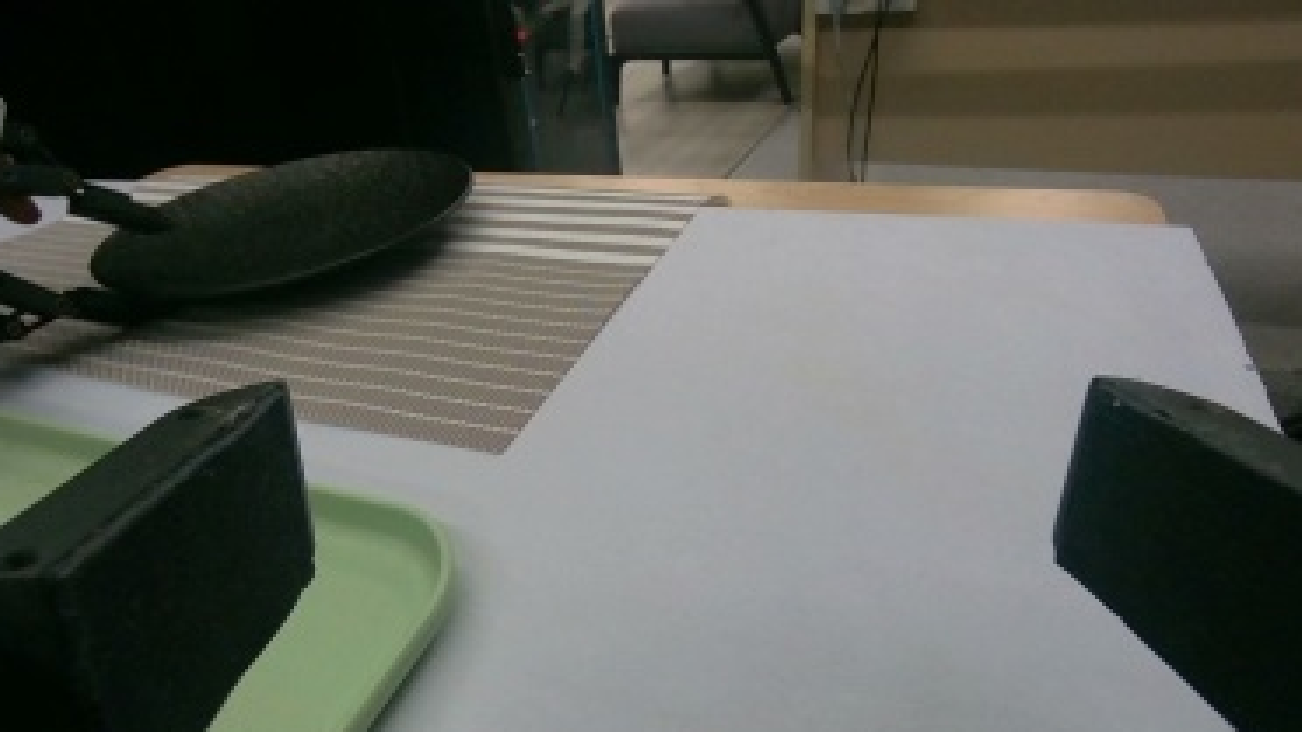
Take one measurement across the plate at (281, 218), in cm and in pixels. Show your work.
Physical span ≈ 20.3 cm
Edges: (93, 271), (470, 177)
Span in the image = √((470 − 93)² + (271 − 177)²) = 389 px
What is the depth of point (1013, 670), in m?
0.18
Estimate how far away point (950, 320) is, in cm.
30.5
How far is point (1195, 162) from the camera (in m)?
1.30
